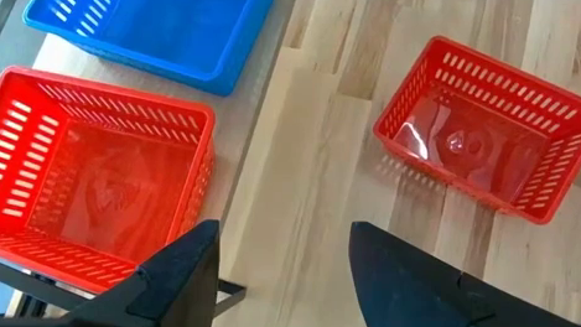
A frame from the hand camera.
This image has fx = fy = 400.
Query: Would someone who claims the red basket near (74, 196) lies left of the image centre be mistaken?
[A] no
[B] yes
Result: A
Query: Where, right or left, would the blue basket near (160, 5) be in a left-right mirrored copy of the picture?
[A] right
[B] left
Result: A
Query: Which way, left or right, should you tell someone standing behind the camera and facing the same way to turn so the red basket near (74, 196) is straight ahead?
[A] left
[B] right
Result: A
